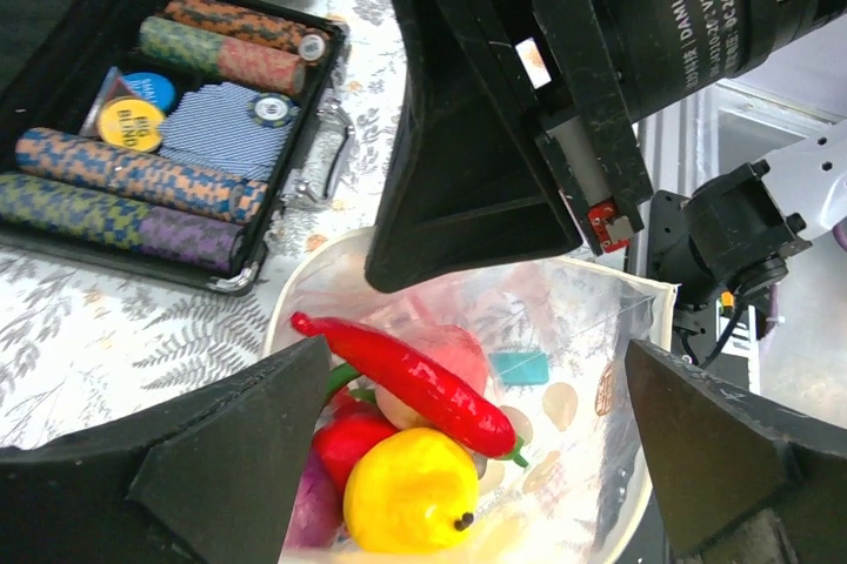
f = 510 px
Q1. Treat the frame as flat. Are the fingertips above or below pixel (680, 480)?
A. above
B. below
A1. A.

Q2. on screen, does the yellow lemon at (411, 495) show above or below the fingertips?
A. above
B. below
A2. B.

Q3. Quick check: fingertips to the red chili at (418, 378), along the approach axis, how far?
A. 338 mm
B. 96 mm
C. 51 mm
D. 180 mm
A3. C.

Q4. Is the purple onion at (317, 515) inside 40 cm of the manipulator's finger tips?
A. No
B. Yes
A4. B.

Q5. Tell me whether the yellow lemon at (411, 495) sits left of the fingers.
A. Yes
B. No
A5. A.

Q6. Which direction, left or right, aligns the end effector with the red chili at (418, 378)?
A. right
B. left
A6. B.

